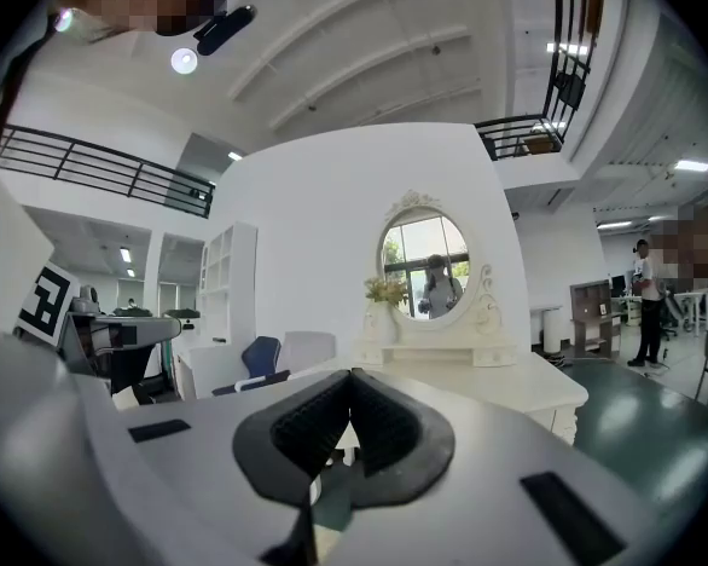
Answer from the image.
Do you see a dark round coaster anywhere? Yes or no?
no
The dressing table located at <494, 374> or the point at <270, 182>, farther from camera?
the point at <270, 182>
